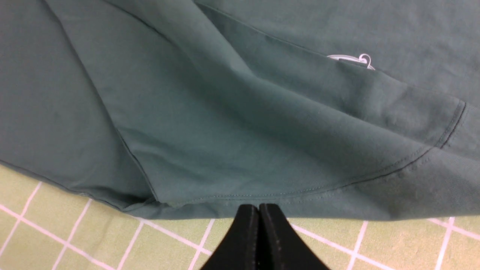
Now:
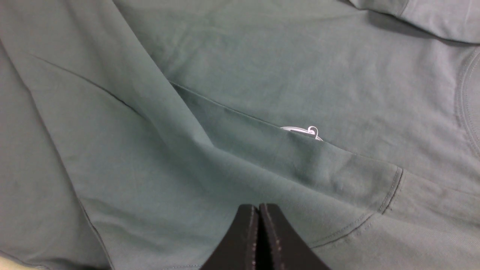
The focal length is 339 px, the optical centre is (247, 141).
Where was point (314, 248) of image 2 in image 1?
[362, 183]
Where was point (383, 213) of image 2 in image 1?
[441, 148]
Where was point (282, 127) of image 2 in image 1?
[329, 56]
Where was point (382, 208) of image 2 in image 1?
[439, 144]
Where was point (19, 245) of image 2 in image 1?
[61, 174]
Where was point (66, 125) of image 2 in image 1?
[100, 54]
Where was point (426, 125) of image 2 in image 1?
out of view
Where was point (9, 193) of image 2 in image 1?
[48, 123]
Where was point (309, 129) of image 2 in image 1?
[361, 58]
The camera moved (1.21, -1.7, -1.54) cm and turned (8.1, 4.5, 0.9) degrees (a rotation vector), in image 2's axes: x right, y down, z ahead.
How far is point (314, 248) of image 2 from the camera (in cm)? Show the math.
In image 1: (362, 183)
Lens distortion: small
Corrected for the turn = (362, 183) rotated by (-8.1, -4.5, -0.9) degrees = (337, 230)
Parallax in x = 337 - 314 = 23 px
Pixels from centre = 337 - 247 = 90 px
Depth = (focal length * move right - pixels from centre * move ahead) / parallax = (339 * 1.21 - 90 * (-1.54)) / 23 = (410.19 - (-138.6)) / 23 = 548.79 / 23 = 23.9 cm
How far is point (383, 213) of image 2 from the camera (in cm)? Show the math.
In image 1: (441, 148)
Lens distortion: small
Corrected for the turn = (441, 148) rotated by (-8.1, -4.5, -0.9) degrees = (410, 192)
Parallax in x = 410 - 383 = 27 px
Pixels from centre = 410 - 247 = 163 px
Depth = (focal length * move right - pixels from centre * move ahead) / parallax = (339 * 1.21 - 163 * (-1.54)) / 27 = (410.19 - (-251.02)) / 27 = 661.21 / 27 = 24.5 cm
